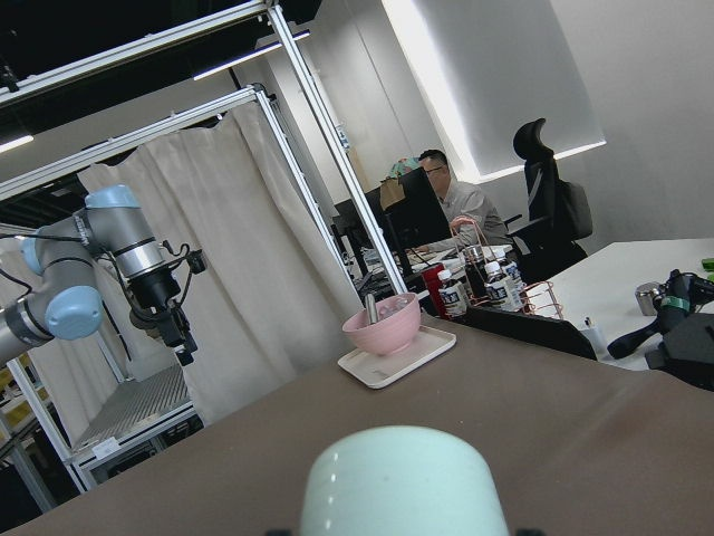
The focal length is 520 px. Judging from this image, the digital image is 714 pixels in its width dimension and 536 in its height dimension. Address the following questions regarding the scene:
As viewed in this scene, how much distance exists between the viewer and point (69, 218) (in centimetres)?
91.6

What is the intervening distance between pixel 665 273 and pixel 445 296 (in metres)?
0.522

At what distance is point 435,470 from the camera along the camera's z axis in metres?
0.133

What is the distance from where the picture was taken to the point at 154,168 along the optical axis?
1858mm

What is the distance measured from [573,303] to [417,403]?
61.4 centimetres

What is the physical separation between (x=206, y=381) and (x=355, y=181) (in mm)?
960

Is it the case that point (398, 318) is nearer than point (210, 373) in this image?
Yes

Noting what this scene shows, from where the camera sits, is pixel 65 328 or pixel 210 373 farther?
pixel 210 373

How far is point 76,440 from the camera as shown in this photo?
6.635ft

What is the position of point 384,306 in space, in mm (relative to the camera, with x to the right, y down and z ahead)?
(67, 103, 1327)

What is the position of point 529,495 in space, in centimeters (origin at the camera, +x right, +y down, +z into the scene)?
(18.8, 25.1, 56.6)

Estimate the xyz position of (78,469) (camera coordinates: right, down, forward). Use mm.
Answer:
(-980, 711, 1801)

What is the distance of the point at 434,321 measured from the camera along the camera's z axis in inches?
51.88

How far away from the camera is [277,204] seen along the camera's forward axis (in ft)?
6.361

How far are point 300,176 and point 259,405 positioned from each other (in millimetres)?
970

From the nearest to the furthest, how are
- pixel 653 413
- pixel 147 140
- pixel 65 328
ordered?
pixel 653 413 < pixel 65 328 < pixel 147 140

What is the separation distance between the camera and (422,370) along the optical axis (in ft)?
3.440

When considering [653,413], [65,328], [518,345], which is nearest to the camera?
[653,413]

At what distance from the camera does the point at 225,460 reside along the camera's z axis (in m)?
1.050

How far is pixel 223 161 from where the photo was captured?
1.929m

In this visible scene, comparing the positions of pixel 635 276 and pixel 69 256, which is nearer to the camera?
pixel 69 256

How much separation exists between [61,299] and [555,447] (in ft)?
2.537

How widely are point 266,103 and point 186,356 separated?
130.6cm
